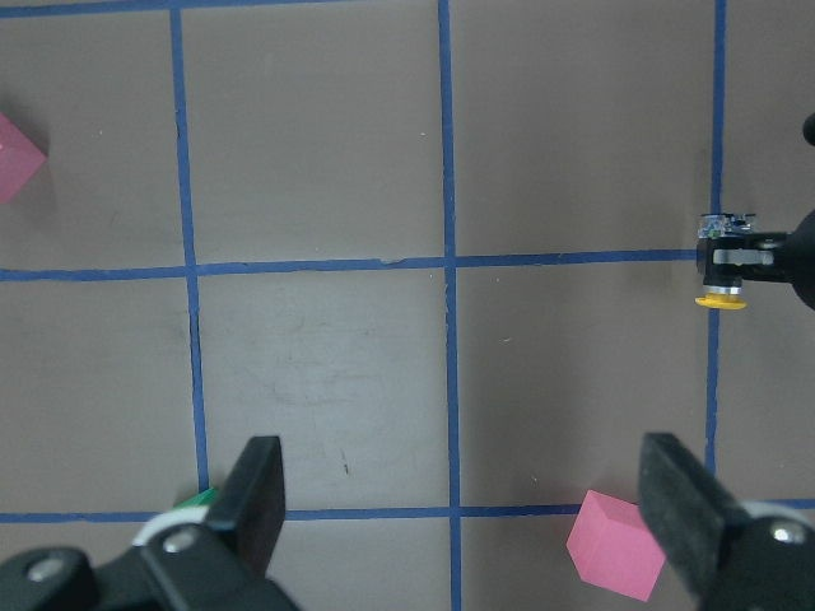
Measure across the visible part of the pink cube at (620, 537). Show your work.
True size ~ 7.9 cm
Opposite edges: (603, 587), (632, 504)
Size in pixels = sqrt((632 - 603)**2 + (587 - 504)**2) = 88 px
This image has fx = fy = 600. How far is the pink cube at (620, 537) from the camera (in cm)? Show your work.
Distance from the camera = focal length * true size / size in pixels = 600 * 7.9 / 88 = 53.9 cm
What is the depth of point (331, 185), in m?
0.536
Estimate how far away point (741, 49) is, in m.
0.518
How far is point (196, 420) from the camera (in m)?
0.559
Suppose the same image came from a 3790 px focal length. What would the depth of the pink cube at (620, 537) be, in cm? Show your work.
Distance from the camera = focal length * true size / size in pixels = 3790 * 7.9 / 88 = 340.2 cm
